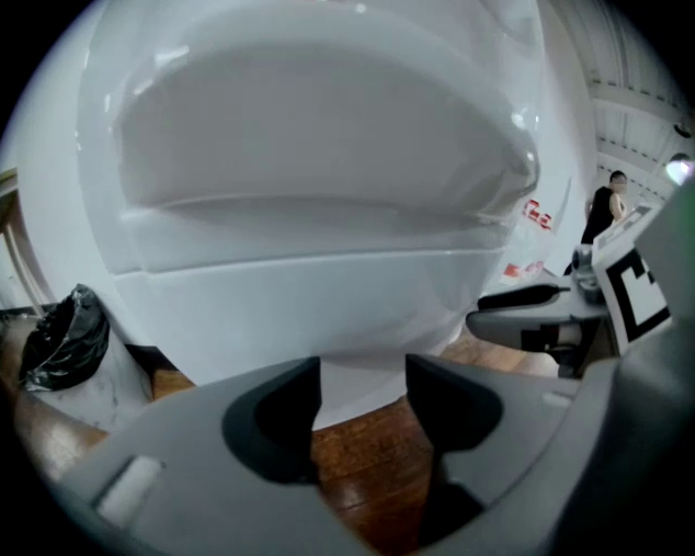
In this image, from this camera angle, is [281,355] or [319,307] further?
[281,355]

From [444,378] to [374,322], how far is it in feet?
0.155

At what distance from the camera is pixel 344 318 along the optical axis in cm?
8.2

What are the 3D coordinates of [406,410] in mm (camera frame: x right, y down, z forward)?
(130, 299, 299)

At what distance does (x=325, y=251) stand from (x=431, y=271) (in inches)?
2.55

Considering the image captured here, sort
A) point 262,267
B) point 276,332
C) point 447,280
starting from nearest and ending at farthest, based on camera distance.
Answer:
point 262,267
point 276,332
point 447,280

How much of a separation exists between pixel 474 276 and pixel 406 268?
0.087 meters

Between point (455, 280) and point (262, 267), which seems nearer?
point (262, 267)

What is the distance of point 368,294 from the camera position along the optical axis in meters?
0.080

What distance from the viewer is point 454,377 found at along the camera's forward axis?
6.0cm

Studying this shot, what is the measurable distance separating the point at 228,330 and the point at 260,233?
0.045m

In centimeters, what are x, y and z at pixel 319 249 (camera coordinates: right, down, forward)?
(-1.0, -1.1, 6.0)

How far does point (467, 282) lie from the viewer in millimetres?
118

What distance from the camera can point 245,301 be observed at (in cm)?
5.8

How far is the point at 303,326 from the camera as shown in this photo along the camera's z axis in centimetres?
7.7

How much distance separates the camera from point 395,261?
7.6cm

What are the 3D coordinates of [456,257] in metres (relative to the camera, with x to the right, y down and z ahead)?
(0.071, -0.013, 0.095)

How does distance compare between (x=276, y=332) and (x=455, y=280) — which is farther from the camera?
(x=455, y=280)

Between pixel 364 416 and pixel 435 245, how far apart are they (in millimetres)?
372

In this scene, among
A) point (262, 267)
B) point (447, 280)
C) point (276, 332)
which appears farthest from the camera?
point (447, 280)

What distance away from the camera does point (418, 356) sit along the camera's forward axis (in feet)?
0.326

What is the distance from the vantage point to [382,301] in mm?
86
